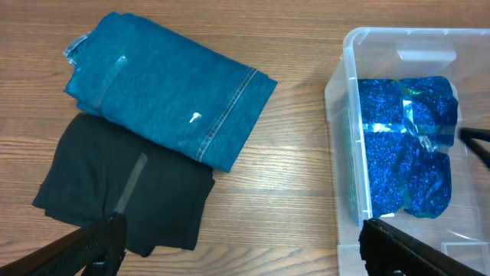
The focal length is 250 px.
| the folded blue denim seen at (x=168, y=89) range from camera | 384 millimeters |
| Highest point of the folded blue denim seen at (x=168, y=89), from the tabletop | 71 millimeters |
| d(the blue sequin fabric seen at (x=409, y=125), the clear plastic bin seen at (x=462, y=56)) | 132 millimeters |
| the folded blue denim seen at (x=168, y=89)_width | 177 millimeters |
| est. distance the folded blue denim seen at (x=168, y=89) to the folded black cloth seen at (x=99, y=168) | 156 millimeters |
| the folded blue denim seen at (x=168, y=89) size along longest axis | 311 millimeters |
